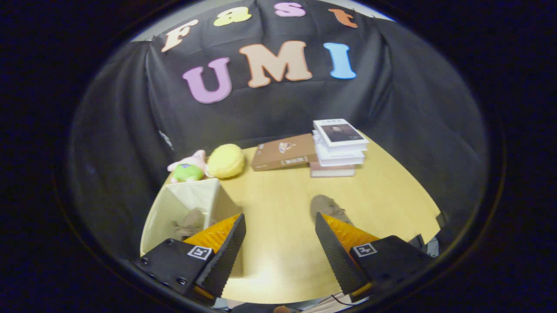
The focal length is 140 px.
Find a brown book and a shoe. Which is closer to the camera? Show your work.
Brown book: at (285, 152), depth ~ 58.3 cm
Shoe: at (323, 204), depth ~ 34.2 cm
Compare the depths: 34.2 < 58.3
Answer: shoe
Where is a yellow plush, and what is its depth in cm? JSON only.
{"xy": [225, 162], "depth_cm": 52.7}
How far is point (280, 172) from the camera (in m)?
0.572
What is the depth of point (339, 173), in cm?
50.1
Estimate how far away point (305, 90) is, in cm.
74.1
